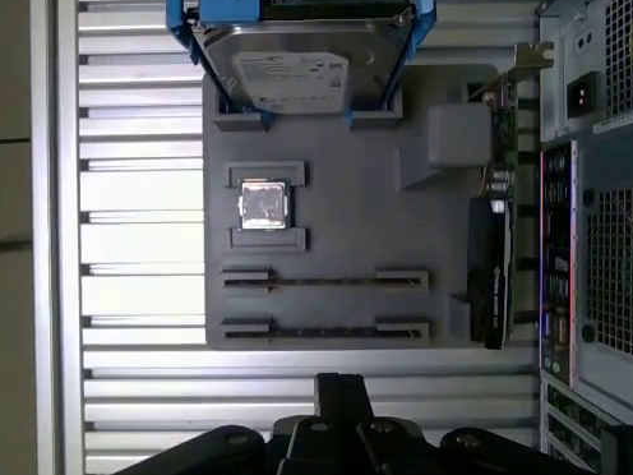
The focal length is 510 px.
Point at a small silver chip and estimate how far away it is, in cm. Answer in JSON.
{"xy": [262, 202], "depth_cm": 35.6}
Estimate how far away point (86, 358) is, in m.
0.380
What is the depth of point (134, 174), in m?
0.377
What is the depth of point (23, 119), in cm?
119.0
